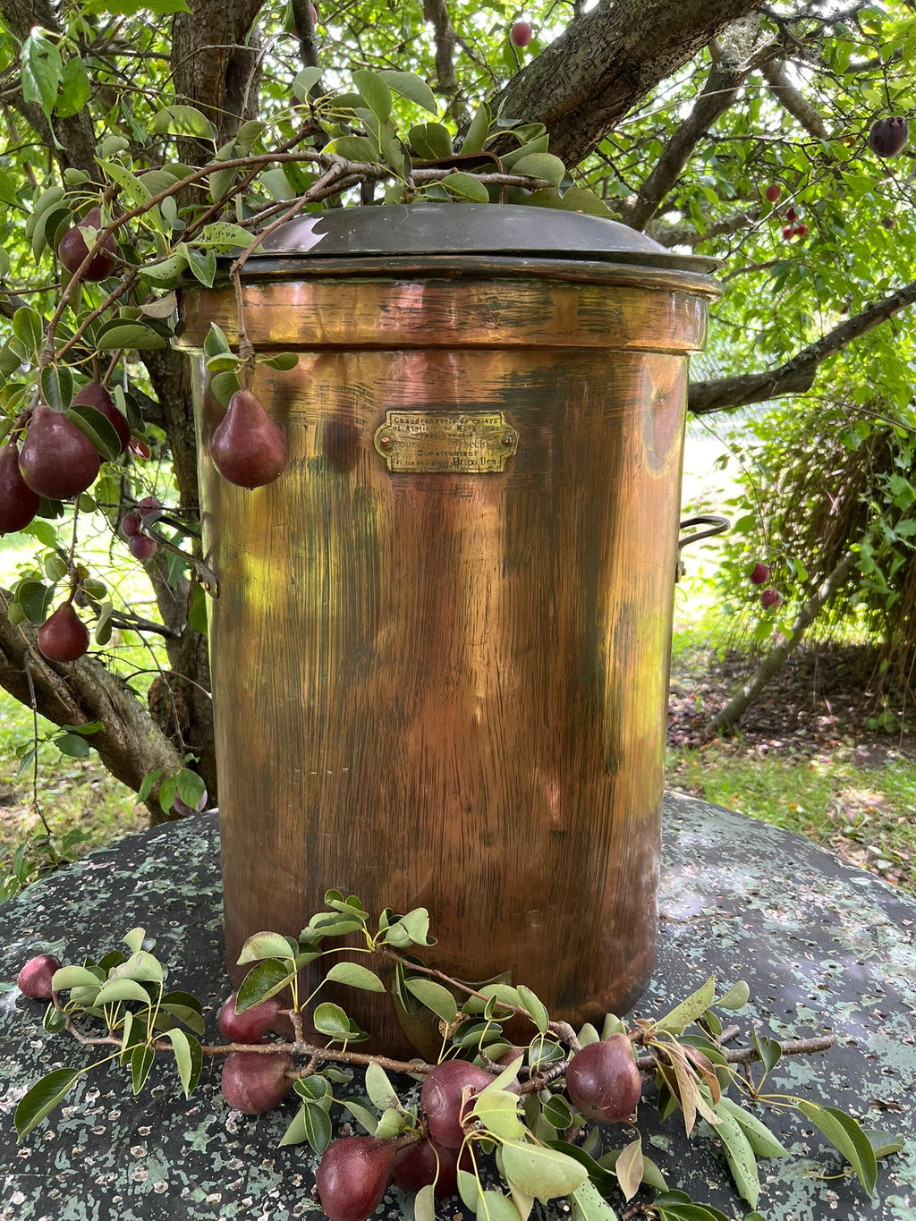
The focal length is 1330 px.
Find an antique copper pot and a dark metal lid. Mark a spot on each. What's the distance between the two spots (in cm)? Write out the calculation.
Antique copper pot: pixel (451, 589), depth ~ 96.8 cm
Dark metal lid: pixel (469, 236), depth ~ 92.4 cm
Difference across the image ~ 24.5 cm
Depth difference = 96.8 - 92.4 = 4.4 cm
Total distance = sqrt(difference across the image**2 + depth difference**2) = sqrt(24.5**2 + 4.4**2) = 24.9 cm
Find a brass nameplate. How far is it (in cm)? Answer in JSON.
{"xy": [446, 441], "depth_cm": 94.1}
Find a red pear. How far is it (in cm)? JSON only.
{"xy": [248, 444], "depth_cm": 89.6}
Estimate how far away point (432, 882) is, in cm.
101.9
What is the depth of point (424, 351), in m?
0.93
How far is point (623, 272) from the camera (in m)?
0.93
